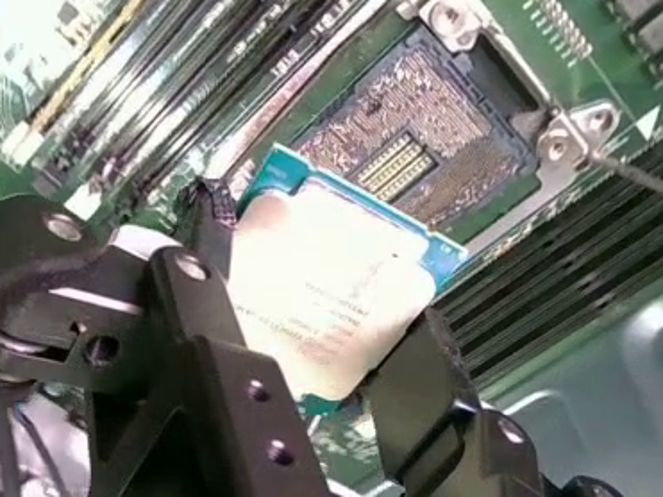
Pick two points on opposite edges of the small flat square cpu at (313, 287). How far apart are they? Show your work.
Real size ≈ 4.2 cm
Opposite edges: (233, 240), (401, 339)
Size in the image = √((401 − 233)² + (339 − 240)²) = 195 px
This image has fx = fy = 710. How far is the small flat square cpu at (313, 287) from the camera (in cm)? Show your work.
Depth = focal length × real size ÷ size in the image = 710 × 4.2 ÷ 195 = 15.3 cm
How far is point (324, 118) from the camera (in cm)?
18.7
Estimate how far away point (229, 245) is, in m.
0.134
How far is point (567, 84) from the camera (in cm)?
18.2
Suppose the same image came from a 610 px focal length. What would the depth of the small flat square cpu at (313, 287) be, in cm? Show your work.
Depth = focal length × real size ÷ size in the image = 610 × 4.2 ÷ 195 = 13.1 cm
